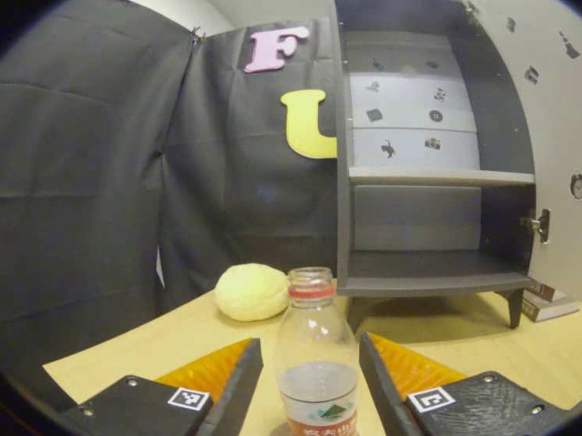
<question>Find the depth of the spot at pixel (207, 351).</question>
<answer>Approximately 38.5cm.</answer>
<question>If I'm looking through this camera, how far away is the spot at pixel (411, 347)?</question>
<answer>The camera is 35.0cm from the spot at pixel (411, 347).</answer>
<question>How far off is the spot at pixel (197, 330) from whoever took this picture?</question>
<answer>It's 47.0cm away.</answer>
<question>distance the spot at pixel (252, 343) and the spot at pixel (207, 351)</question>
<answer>Somewhere around 34.2cm.</answer>
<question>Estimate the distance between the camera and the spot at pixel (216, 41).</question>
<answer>Estimated at 94.7cm.</answer>
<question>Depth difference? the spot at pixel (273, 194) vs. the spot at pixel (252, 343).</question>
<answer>The gap is 74.7cm.</answer>
